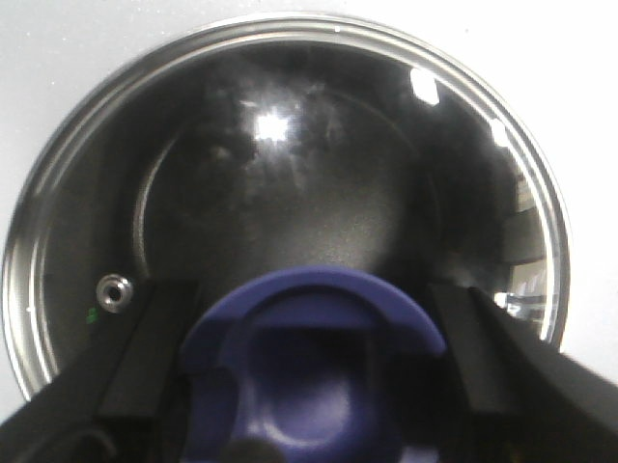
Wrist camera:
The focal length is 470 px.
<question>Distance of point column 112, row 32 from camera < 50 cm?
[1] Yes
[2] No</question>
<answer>1</answer>
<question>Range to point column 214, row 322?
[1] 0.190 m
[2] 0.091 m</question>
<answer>2</answer>
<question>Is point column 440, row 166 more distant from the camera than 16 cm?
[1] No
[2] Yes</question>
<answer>2</answer>
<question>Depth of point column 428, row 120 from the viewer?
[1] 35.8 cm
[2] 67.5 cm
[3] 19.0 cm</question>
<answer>3</answer>
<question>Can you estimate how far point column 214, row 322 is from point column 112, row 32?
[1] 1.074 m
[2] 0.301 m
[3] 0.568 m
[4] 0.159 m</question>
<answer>4</answer>
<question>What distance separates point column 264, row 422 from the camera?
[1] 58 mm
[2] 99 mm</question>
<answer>2</answer>
